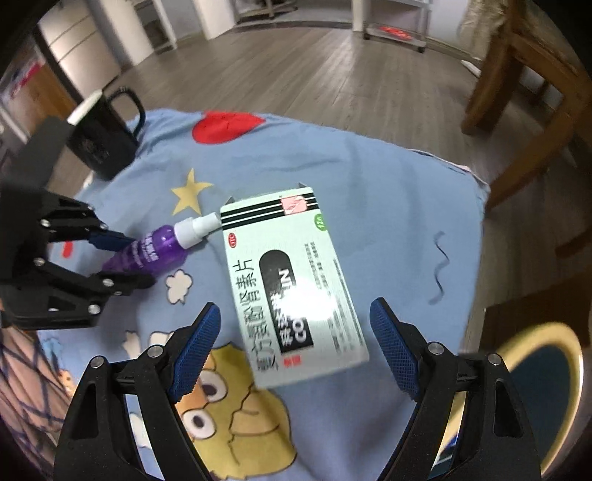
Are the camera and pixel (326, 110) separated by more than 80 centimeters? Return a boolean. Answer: false
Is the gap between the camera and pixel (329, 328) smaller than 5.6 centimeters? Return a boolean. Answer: false
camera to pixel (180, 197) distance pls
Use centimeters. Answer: Maybe 19.9 centimeters.
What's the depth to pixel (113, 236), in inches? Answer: It's roughly 6.0 inches from the lens.
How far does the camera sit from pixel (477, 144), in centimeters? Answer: The depth is 48.0 centimeters.
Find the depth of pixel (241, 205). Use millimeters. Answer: It's about 156 millimeters away.
